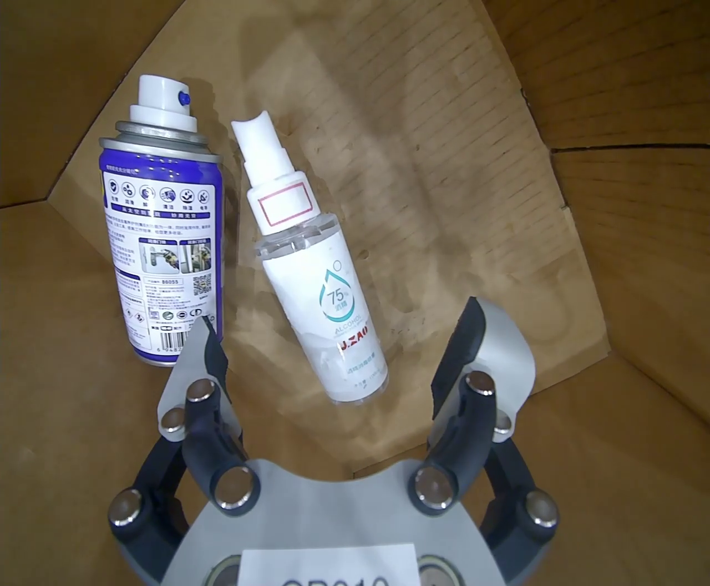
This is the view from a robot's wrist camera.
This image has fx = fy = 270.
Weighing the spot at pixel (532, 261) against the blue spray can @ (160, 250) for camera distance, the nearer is the blue spray can @ (160, 250).
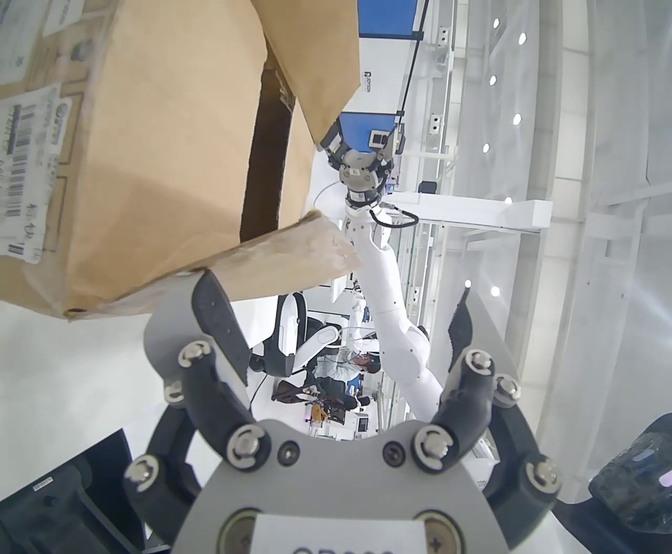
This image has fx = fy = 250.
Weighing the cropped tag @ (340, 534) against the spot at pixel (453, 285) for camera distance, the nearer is the cropped tag @ (340, 534).
